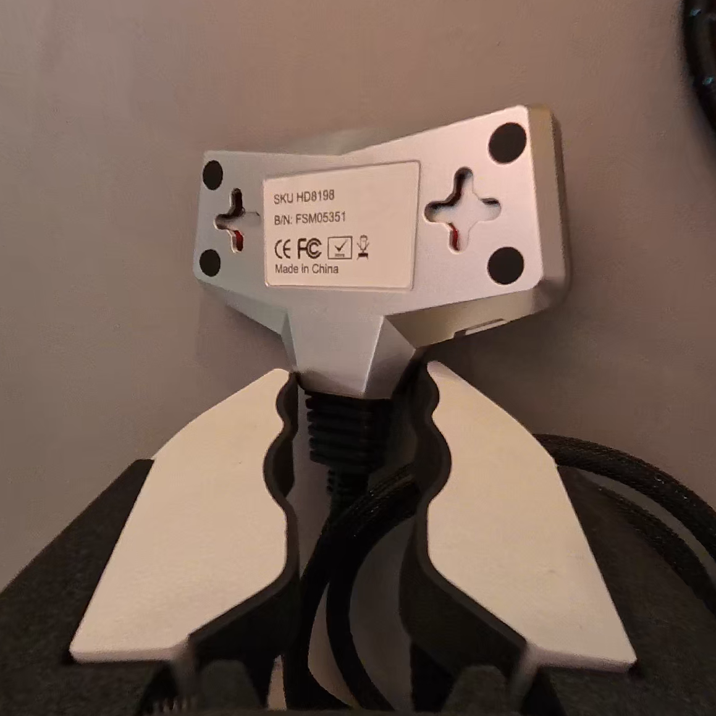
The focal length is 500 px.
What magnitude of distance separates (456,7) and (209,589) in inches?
5.65

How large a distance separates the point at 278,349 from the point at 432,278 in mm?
66

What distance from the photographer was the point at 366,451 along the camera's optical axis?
5.01 inches

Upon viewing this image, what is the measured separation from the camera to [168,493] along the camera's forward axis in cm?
8.4

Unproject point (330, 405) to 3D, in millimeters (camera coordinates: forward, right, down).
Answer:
(129, -8, 13)

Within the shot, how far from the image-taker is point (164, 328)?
0.17 meters

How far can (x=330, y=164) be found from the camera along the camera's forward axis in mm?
120

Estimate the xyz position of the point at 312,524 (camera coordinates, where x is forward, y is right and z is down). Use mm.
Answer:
(162, -16, 57)

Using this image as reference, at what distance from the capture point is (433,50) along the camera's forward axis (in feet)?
0.45

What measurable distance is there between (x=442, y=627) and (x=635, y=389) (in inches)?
3.69

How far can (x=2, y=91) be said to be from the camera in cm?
17.4

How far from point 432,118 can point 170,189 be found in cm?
8.2

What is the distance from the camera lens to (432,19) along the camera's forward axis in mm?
135

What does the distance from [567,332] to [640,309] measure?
0.059 ft

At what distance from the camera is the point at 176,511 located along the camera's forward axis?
8.0cm

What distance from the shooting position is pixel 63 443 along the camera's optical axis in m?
0.19

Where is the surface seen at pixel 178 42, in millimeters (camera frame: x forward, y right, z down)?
(155, -52, -90)
